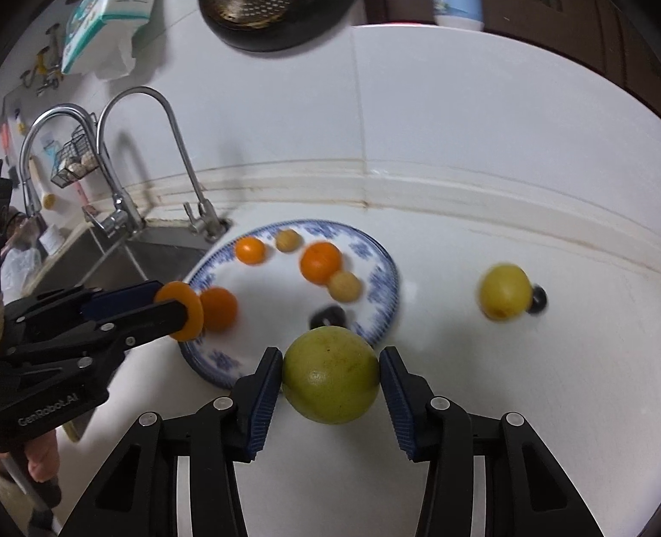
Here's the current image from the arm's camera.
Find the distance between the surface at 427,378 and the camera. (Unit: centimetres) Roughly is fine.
17
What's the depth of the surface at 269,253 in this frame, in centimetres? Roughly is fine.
30
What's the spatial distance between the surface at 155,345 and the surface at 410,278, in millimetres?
268
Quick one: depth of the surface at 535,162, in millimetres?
237
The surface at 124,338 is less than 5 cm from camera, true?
no
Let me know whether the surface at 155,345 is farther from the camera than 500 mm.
no
